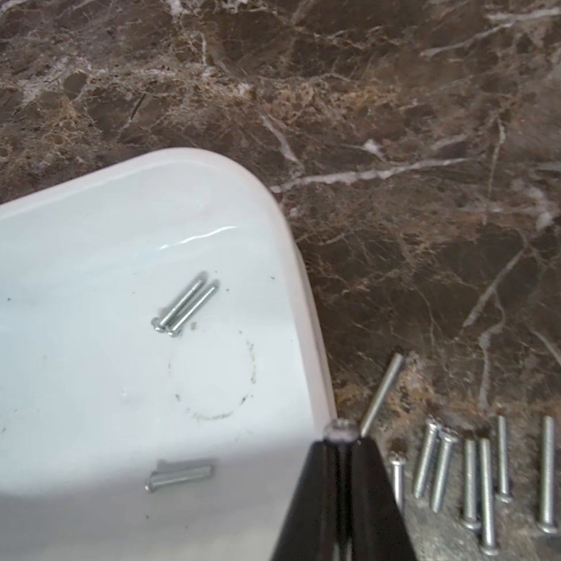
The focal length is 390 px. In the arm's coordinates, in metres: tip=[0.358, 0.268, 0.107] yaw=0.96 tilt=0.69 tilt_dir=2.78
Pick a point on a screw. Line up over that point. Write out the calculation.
Screw: pixel (430, 423)
Spot straight below the gripper: (376, 399)
Gap right in the image ≈ 0.024 m
Gap up in the image ≈ -0.009 m
Image right, in the arm's axes = (cos(yaw), sin(yaw)) = (cos(0.96), sin(0.96)) = (0.574, 0.819)
Image up, in the arm's axes = (-sin(yaw), cos(yaw)) = (-0.819, 0.574)
Move = gap right * image right + gap up * image up = 0.024 * (0.574, 0.819) + (-0.009) * (-0.819, 0.574) = (0.021, 0.014) m
Goal = tip + move = (0.358, 0.268) + (0.021, 0.014) = (0.379, 0.282) m
Distance to move = sqrt(0.021^2 + 0.014^2) = 0.025 m
Lined up before the move (within 0.02 m)? 0.025 >= 0.02, so no
